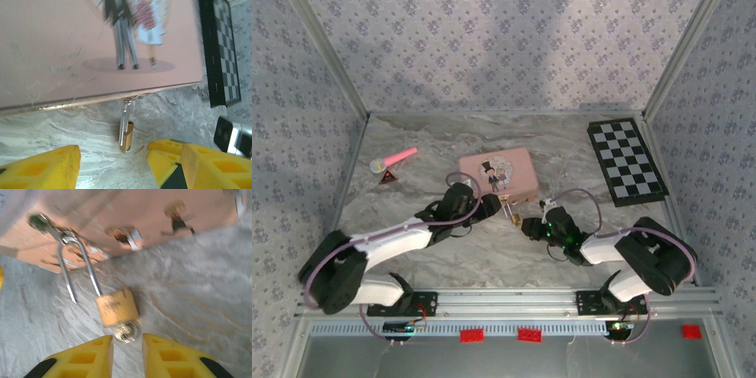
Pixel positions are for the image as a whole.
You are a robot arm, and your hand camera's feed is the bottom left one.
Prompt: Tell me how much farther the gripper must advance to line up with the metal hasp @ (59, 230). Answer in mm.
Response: 54 millimeters

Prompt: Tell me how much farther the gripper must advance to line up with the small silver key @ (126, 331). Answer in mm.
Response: 29 millimeters

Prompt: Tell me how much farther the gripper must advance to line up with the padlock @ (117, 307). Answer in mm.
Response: 29 millimeters

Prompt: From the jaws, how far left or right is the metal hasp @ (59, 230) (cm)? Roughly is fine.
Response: left: 5 centimeters

